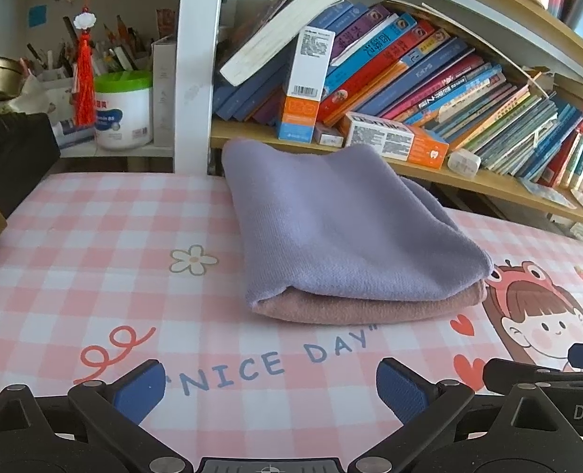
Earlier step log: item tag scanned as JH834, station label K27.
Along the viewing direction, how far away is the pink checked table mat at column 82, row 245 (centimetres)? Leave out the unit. 26.5
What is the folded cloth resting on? The folded cloth is on a pink and white checked mat.
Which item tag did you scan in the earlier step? Item tag JH834
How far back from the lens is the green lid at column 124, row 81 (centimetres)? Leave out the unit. 38.1
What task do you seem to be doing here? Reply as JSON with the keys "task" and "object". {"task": "folding or handling a cloth", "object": "purple cloth"}
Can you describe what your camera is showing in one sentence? A folded cloth lies on a patterned mat in front of shelves of books and small items, with black gripper parts visible along the bottom edge.
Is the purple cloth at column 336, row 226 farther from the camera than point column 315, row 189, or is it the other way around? point column 315, row 189
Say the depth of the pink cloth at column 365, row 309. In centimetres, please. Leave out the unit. 23.5
